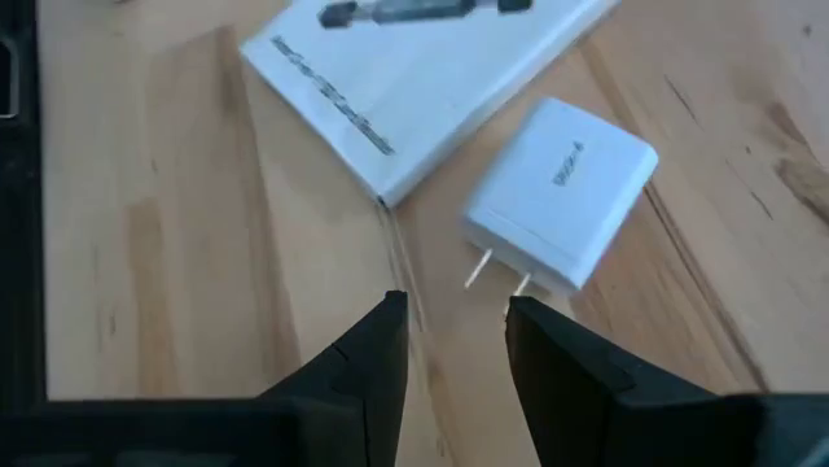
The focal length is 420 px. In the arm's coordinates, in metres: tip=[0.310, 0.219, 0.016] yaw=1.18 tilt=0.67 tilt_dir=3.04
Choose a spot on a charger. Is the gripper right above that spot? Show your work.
Charger: at (562, 175)
Going straight down, the gripper lands at: (474, 316)
Gap right in the picture ≈ 0.028 m
Gap up in the picture ≈ 0.034 m
Picture right, in the arm's axes = (cos(yaw), sin(yaw)) = (cos(1.18), sin(1.18)) = (0.381, 0.925)
Picture up, in the arm's axes = (-sin(yaw), cos(yaw)) = (-0.925, 0.381)
Move = gap right * picture right + gap up * picture up = 0.028 * (0.381, 0.925) + 0.034 * (-0.925, 0.381) = (-0.021, 0.039) m
Goal = tip + move = (0.310, 0.219) + (-0.021, 0.039) = (0.289, 0.258) m
Length of the move = sqrt((-0.021)^2 + 0.039^2) = 0.044 m
Lined up (within 0.02 m)? 0.044 >= 0.02, so no
